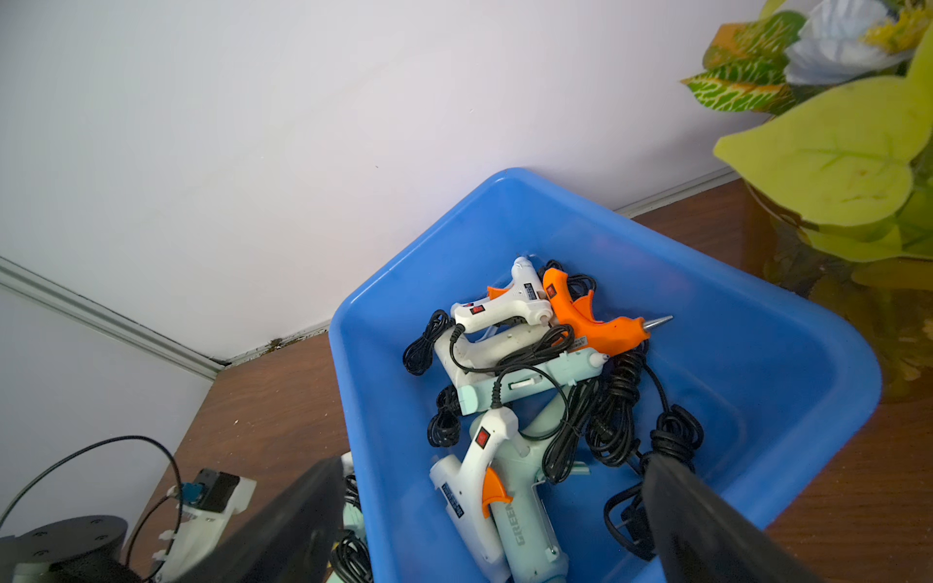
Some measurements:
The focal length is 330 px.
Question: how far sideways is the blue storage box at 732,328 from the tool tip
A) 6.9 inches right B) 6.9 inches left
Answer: A

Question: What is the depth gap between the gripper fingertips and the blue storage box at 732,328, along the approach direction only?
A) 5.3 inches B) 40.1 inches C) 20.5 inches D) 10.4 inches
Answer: A

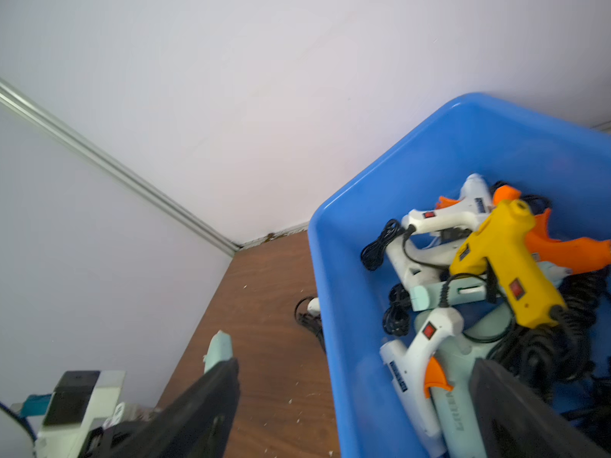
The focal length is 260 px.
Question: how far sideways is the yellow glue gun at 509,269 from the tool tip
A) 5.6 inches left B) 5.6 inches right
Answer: B

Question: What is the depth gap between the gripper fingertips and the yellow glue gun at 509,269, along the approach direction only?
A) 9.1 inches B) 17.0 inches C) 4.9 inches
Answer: C

